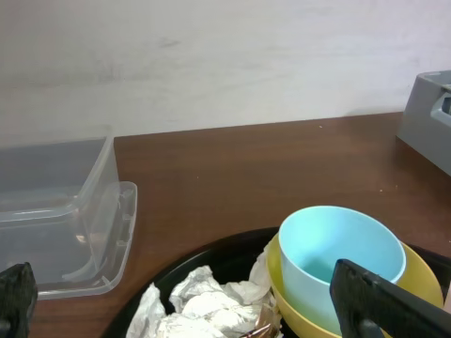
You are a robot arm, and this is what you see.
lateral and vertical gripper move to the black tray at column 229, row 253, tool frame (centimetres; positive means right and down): [+4.5, +14.5]
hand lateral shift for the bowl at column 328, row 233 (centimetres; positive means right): +12.7
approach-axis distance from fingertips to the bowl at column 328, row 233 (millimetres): 148
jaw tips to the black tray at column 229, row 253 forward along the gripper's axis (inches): 6.9
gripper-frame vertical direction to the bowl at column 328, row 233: down
